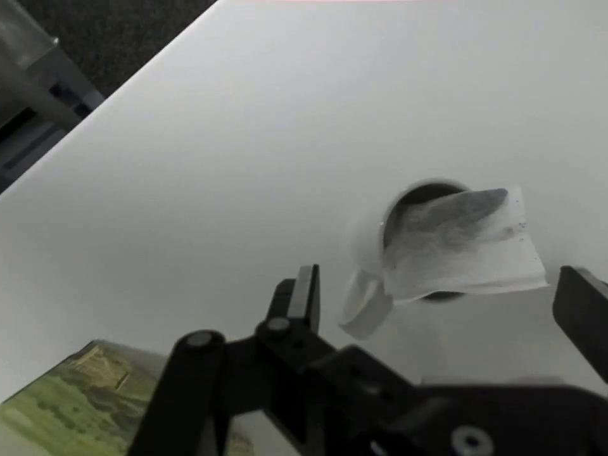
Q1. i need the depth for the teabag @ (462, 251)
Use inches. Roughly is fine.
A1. 9 inches.

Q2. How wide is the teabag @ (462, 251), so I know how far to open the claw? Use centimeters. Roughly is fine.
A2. 7 centimeters.

